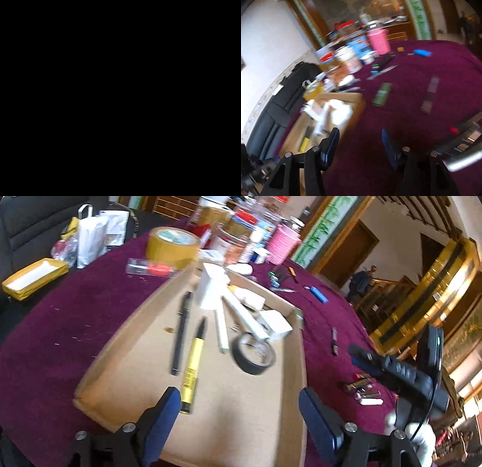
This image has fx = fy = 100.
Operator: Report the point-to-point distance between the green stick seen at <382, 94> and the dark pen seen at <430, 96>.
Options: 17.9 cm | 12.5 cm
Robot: 12.5 cm
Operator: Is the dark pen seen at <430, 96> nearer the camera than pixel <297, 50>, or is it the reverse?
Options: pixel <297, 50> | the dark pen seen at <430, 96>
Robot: the dark pen seen at <430, 96>
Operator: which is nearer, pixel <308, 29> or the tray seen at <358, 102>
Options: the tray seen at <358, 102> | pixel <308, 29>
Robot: the tray seen at <358, 102>
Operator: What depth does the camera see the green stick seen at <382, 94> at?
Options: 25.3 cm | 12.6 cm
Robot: 25.3 cm
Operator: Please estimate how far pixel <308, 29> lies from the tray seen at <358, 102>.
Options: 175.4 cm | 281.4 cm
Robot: 175.4 cm
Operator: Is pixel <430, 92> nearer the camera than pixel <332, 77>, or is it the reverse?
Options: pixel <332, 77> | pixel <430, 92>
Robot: pixel <430, 92>
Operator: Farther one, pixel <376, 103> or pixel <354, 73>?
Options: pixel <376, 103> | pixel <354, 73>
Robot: pixel <354, 73>
